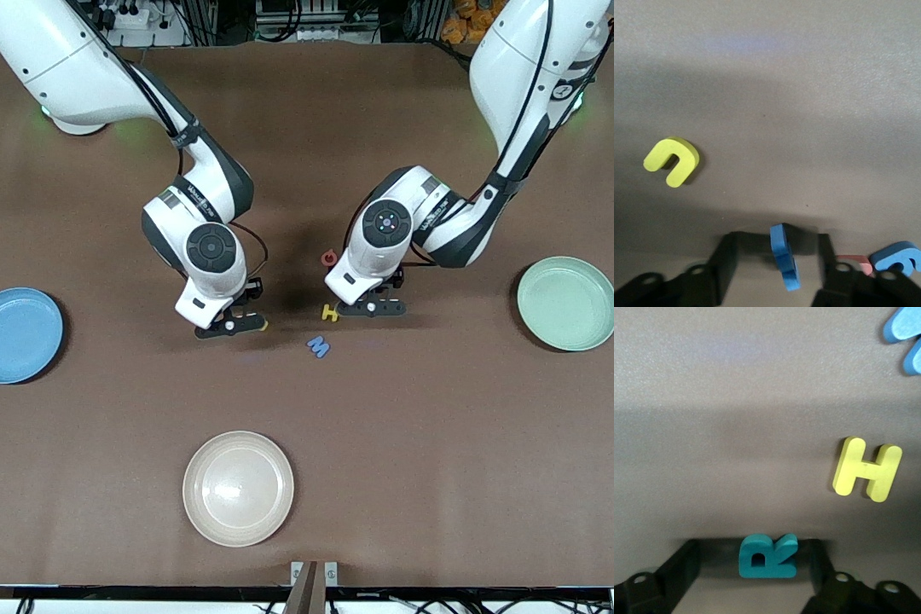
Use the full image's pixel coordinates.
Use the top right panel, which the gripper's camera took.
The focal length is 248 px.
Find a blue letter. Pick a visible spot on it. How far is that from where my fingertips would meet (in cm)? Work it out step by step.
Where the fingertips would meet: pixel (776, 244), depth: about 16.4 cm
Blue letter: pixel (784, 254), depth: about 13.8 cm
Ahead = object depth - fingertip depth = 13.8 - 16.4 = -2.6 cm
Right of the fingertips: about 0.6 cm
Down from the fingertips: about -0.3 cm
Straight-line distance = sqrt(ahead^2 + right^2 + down^2) = sqrt((-2.6)^2 + 0.6^2 + (-0.3)^2) = 2.7 cm
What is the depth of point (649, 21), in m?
0.123
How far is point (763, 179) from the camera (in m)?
0.149
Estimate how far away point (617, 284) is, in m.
0.161
